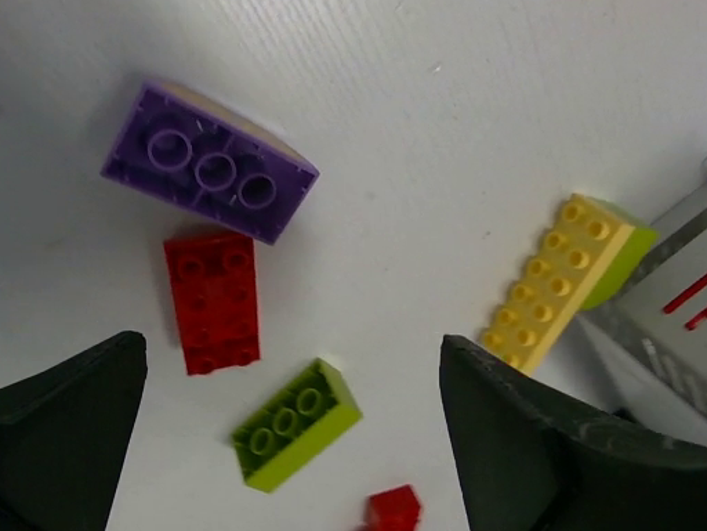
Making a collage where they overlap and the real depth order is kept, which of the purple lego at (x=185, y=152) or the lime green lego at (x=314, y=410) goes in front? the purple lego
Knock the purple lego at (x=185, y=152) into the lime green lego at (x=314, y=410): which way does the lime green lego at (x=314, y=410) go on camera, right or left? right
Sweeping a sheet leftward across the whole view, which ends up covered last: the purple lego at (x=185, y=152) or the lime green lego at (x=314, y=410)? the purple lego
